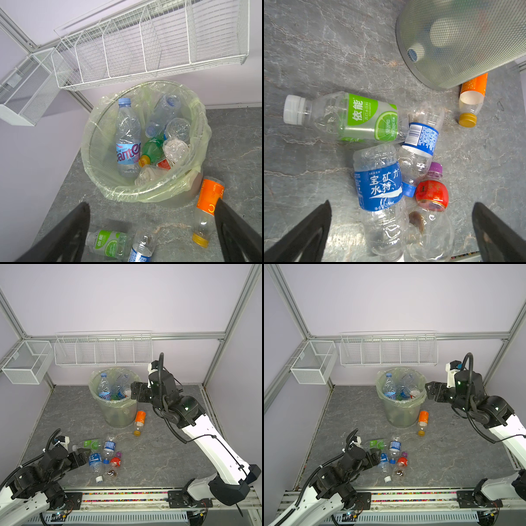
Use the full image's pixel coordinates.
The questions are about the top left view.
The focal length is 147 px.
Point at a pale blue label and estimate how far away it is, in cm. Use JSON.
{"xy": [128, 153], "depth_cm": 36.3}
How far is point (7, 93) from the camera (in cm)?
53.3
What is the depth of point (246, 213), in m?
0.394
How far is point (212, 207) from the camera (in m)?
0.382
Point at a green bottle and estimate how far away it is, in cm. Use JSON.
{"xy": [152, 147], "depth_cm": 42.9}
